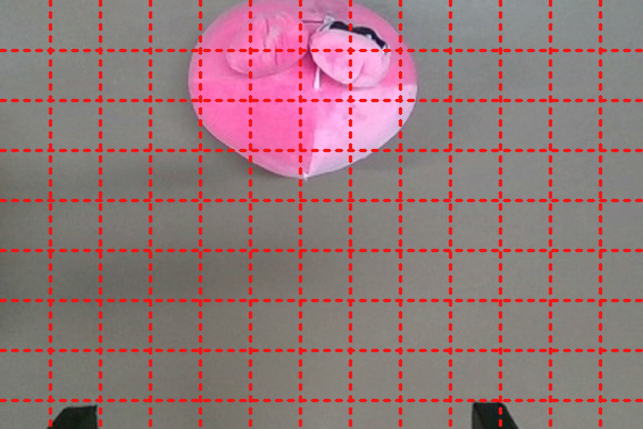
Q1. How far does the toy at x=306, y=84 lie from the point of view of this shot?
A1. 44.5 cm

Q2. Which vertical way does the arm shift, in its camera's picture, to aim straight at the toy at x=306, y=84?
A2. up

